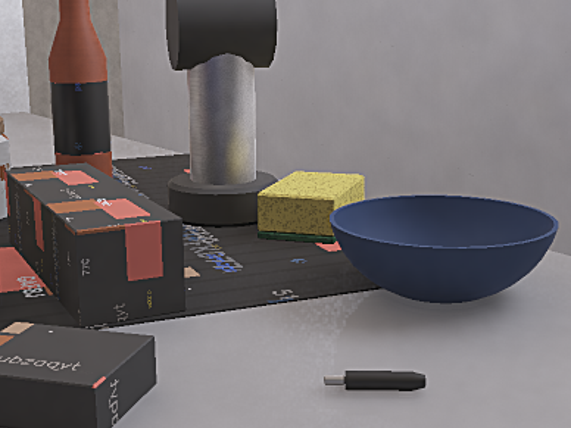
Assess if the bottle at (78, 80) is at a larger distance from the camera than the plug at (378, 380). (Y/N)
Y
The box at (50, 380) closer than 300 mm to the lens? (Y/N)
N
distance from camera to the surface at (0, 412) in millimetres? Use a full sentence.
From where the picture was taken, the surface at (0, 412) is about 444 mm away.
What is the range offset of the surface at (62, 80) behind the surface at (102, 322) in millimetres? Use a full sentence.
Compared with the surface at (102, 322), the surface at (62, 80) is farther from the lens by 368 mm.
Camera distance of the surface at (69, 365) in millimetres? Use a full sentence.
Seen from the camera, the surface at (69, 365) lies at a depth of 451 mm.
Give me the range from the camera to the surface at (131, 52). (Unit: millimetres) Use a full sentence.
The range from the camera to the surface at (131, 52) is 1755 mm.
